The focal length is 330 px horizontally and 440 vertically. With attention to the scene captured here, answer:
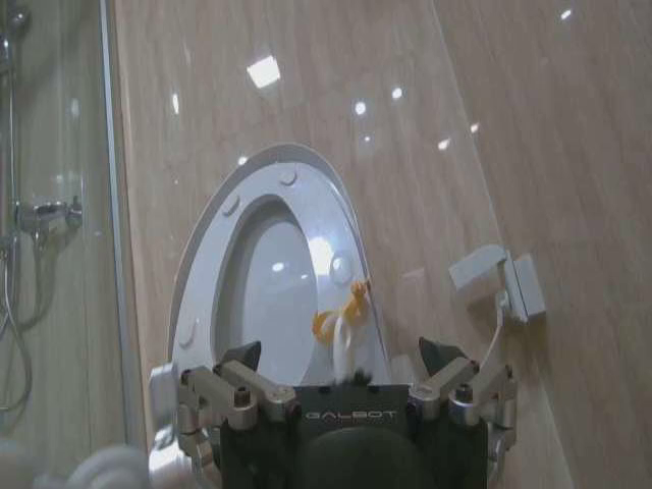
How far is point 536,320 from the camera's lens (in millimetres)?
630

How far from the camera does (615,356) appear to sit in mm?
396

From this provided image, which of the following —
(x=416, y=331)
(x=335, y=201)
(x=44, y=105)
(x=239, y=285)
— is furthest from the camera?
(x=44, y=105)

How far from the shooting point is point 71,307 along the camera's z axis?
101.4cm

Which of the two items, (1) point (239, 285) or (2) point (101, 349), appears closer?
(1) point (239, 285)

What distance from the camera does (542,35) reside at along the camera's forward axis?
16.31 inches

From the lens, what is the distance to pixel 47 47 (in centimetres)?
123.6

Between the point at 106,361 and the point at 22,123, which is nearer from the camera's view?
the point at 106,361

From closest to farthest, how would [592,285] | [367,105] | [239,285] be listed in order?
1. [592,285]
2. [239,285]
3. [367,105]

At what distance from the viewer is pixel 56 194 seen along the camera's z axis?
43.39 inches

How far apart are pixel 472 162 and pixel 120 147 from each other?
1.07 metres

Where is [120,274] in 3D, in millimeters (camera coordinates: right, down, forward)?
(-627, 55, 981)

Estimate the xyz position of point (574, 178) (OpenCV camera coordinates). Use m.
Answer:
(0.300, -0.066, 0.408)

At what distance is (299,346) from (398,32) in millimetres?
707

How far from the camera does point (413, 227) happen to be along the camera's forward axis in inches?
32.32

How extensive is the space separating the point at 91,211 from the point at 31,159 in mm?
380

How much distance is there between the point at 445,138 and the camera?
832mm

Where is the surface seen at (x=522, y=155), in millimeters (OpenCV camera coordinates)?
(314, -117, 544)

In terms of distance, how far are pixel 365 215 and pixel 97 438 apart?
0.85m

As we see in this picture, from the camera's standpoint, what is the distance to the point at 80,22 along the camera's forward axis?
47.25 inches

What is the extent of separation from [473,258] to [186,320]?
21.23 inches

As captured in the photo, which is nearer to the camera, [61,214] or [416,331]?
[416,331]

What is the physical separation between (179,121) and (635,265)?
1108 mm
